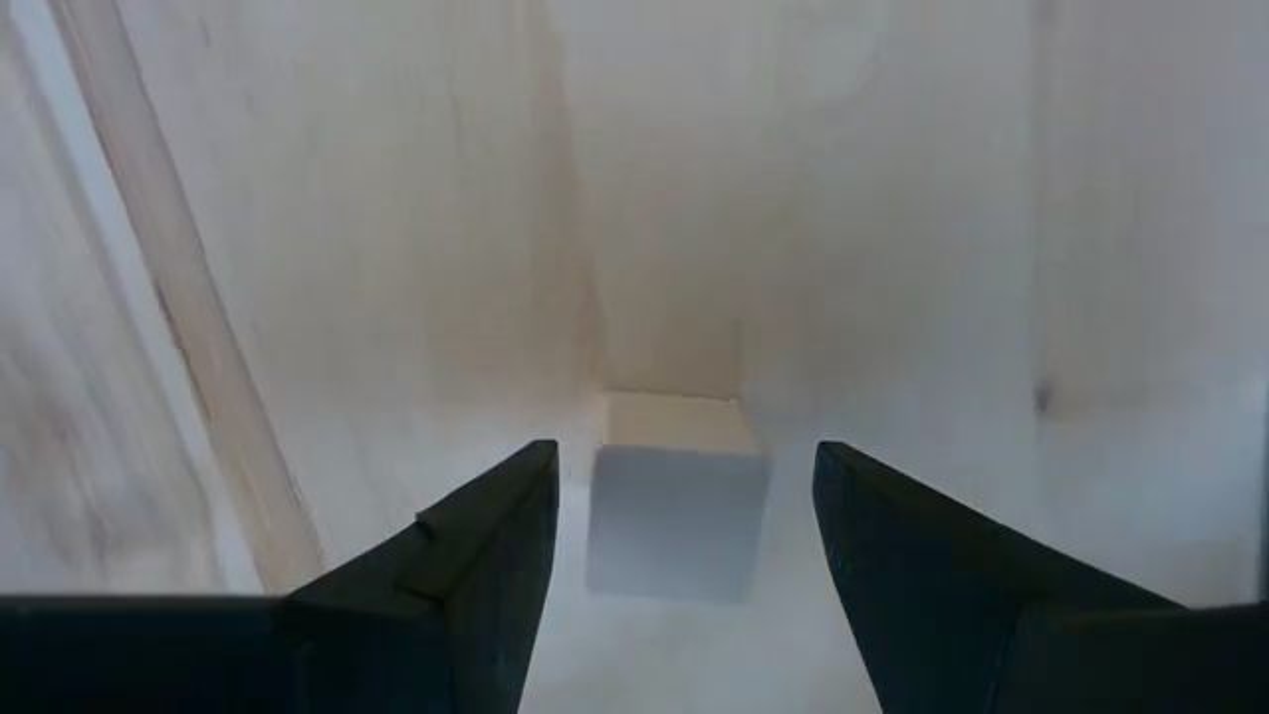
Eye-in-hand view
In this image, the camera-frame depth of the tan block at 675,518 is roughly 114 mm.
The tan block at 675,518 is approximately 31 mm in width.
